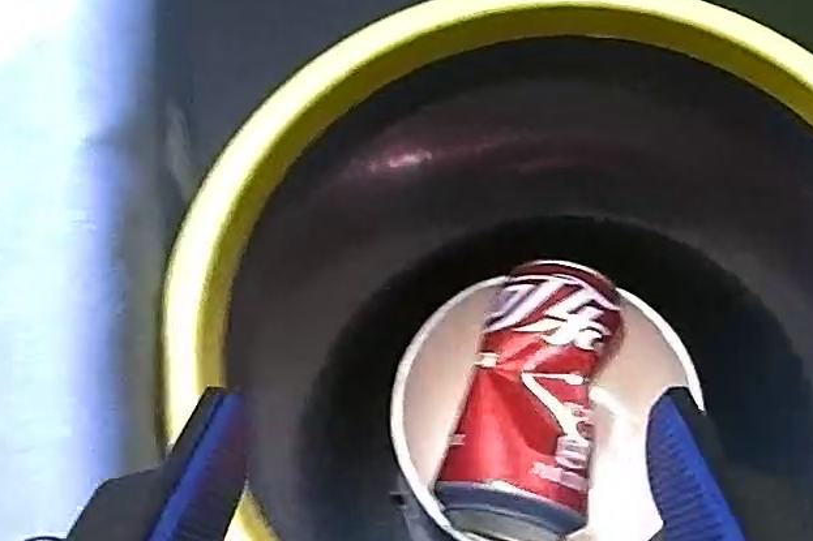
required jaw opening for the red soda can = 4.8 centimeters
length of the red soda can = 11.6 centimeters
